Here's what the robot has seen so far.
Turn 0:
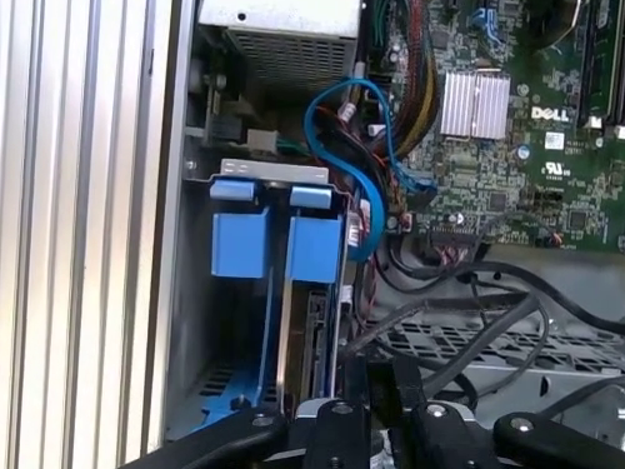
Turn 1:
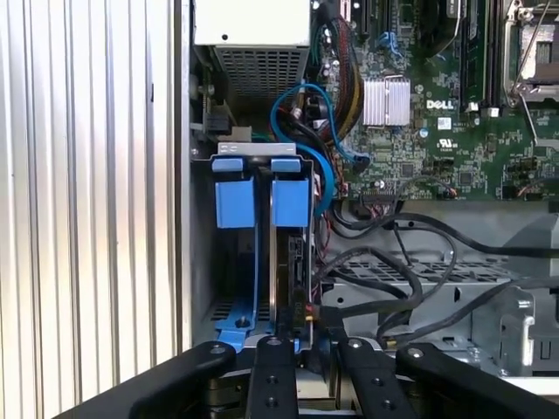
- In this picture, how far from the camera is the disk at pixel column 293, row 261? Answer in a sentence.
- The disk at pixel column 293, row 261 sits about 202 mm away.
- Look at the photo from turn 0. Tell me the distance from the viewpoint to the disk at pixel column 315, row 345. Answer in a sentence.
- I'd estimate 212 mm.
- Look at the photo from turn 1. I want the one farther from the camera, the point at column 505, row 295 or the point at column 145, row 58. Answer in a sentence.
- That's the point at column 145, row 58.
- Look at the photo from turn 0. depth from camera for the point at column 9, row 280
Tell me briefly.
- About 371 mm.
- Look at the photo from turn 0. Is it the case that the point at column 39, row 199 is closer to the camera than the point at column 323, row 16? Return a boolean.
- false
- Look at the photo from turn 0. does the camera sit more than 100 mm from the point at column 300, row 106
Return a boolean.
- true
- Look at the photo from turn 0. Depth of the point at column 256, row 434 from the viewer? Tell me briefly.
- Somewhere near 105 mm.
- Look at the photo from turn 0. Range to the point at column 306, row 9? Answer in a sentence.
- The camera is 188 mm from the point at column 306, row 9.
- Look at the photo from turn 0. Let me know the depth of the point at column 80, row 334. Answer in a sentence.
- It's 373 mm away.
